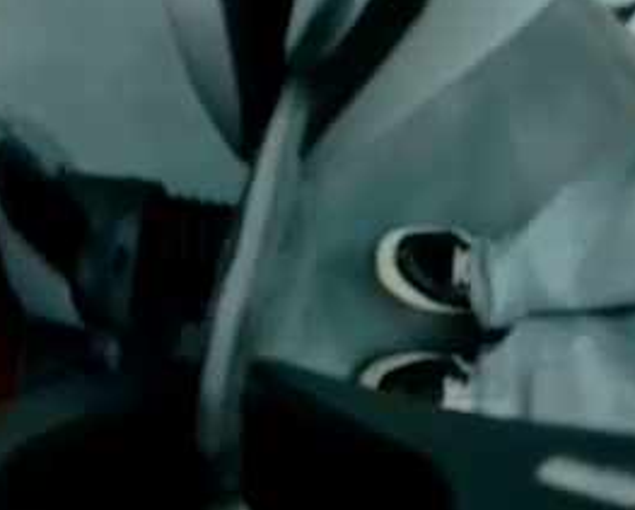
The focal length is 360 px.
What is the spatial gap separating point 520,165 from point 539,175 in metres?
0.049

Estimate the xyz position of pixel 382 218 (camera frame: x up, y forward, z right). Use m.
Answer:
(0.052, 0.563, 0.098)

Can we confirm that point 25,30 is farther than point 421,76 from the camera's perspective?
Yes

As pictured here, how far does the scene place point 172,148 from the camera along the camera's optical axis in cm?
52.9

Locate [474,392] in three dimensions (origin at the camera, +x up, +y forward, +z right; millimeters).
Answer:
(-167, 454, 193)

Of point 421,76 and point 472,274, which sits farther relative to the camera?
point 472,274

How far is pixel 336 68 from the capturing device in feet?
0.314

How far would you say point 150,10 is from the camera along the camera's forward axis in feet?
1.921

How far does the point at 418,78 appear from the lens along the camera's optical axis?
9.0cm

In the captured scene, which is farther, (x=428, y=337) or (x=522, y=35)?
(x=522, y=35)

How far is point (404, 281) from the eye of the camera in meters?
0.511

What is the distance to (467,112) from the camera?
658 mm

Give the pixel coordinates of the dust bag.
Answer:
(261,252)

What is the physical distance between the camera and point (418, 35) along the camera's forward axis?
8.1 centimetres

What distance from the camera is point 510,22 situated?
74mm

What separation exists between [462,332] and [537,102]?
0.518m

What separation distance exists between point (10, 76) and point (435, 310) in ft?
2.823

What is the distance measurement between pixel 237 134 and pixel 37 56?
0.734m
